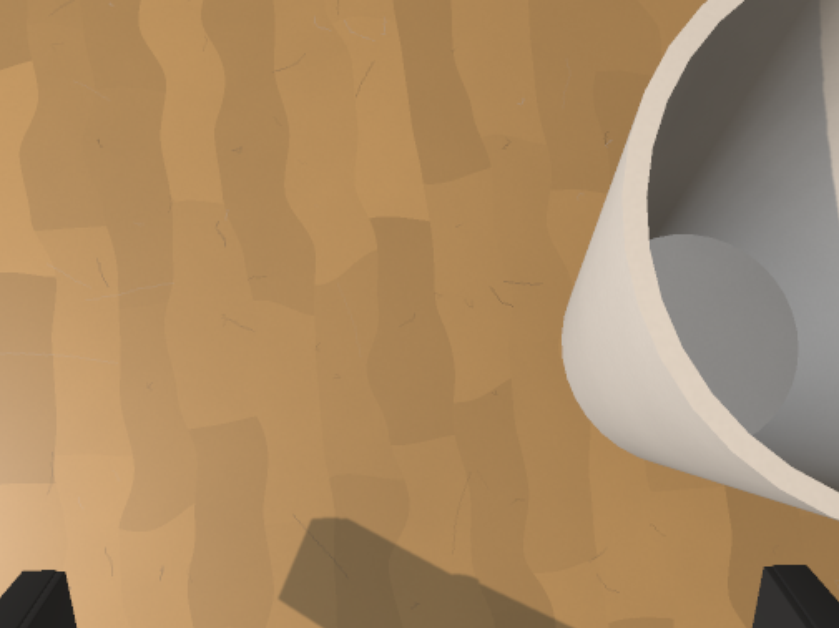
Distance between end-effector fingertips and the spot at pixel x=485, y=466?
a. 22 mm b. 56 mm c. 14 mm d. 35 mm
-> b
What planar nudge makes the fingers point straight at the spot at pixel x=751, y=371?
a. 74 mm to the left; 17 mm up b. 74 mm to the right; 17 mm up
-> b
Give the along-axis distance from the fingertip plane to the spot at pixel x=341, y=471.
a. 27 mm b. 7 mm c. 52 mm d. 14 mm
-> c
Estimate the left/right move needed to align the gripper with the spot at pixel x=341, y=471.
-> 16 mm to the left
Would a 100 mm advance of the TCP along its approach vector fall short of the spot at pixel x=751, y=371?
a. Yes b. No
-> b
